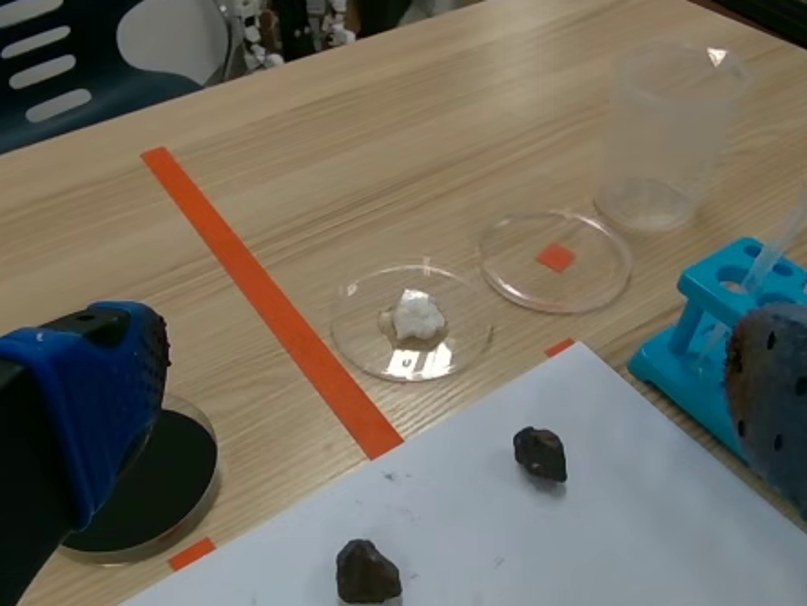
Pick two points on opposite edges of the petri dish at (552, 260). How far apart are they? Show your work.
Actual size ~ 9.2 cm
Opposite edges: (481, 262), (630, 262)
Size in the image = 630 - 481 = 149 px
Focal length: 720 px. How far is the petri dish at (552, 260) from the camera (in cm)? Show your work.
Depth = focal length * actual size / size in the image = 720 * 9.2 / 149 = 44.5 cm
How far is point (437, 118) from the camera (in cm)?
55.8
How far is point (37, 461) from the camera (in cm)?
8.5
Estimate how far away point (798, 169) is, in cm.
50.5
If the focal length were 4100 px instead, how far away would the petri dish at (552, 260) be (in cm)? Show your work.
Depth = focal length * actual size / size in the image = 4100 * 9.2 / 149 = 253.2 cm
